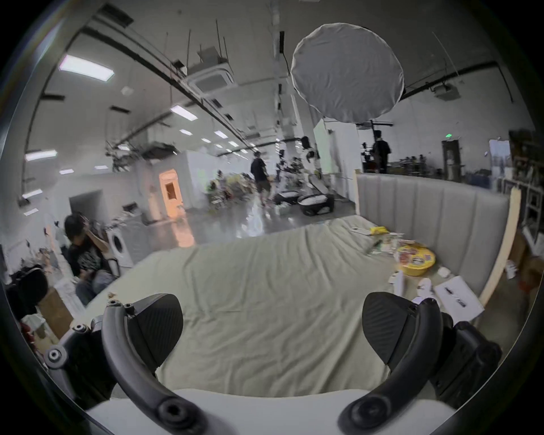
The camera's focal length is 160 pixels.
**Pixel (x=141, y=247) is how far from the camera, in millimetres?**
around 2225 mm

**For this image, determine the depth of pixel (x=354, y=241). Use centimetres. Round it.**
around 84 cm

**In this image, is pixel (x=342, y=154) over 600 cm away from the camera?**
no

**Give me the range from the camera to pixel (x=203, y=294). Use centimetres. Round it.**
around 64 cm

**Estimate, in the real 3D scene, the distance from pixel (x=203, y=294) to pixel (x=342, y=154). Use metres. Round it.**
around 3.72 m

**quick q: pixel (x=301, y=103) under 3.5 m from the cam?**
no

